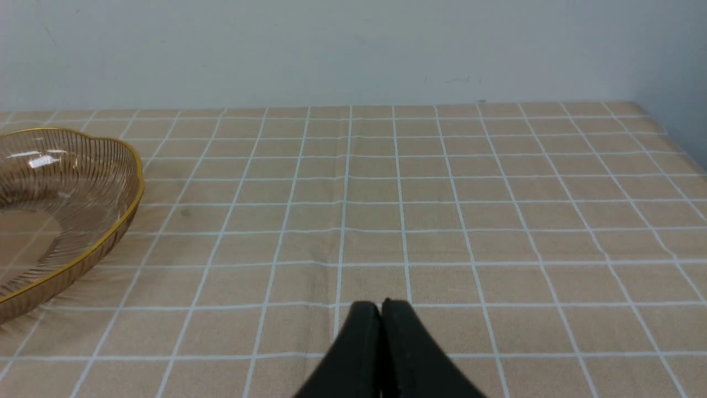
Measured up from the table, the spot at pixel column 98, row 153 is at 2.4 centimeters.
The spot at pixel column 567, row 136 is 0.0 centimeters above the table.
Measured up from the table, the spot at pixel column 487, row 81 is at 2.5 centimeters.
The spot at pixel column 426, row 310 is 0.0 centimeters above the table.
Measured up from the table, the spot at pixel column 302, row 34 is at 7.7 centimeters.
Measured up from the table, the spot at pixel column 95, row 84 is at 2.8 centimeters.
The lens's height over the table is 22.5 centimeters.
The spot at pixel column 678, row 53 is 5.1 centimeters above the table.
